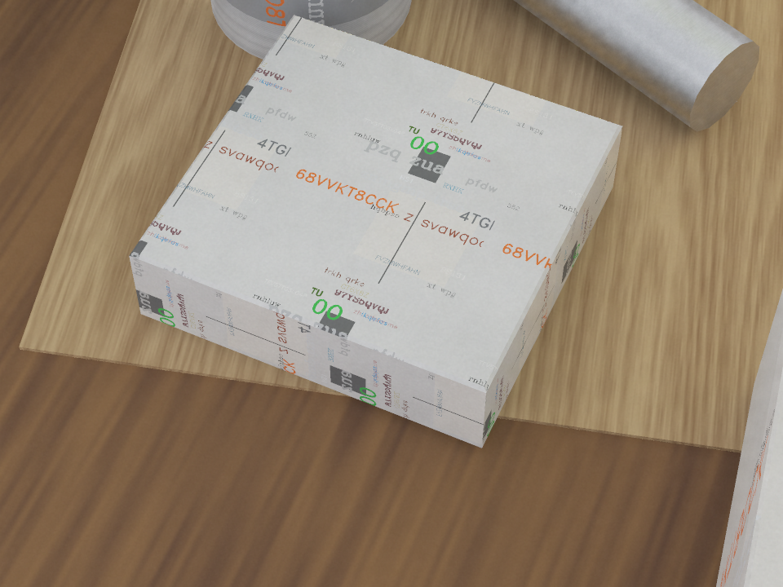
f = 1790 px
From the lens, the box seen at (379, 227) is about 41 centimetres away.
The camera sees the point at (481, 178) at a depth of 42 centimetres.
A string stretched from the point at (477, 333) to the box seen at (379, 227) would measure 4 centimetres.
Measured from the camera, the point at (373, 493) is 40 centimetres away.
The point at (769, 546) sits 31 centimetres from the camera.
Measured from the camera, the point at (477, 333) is 40 centimetres away.
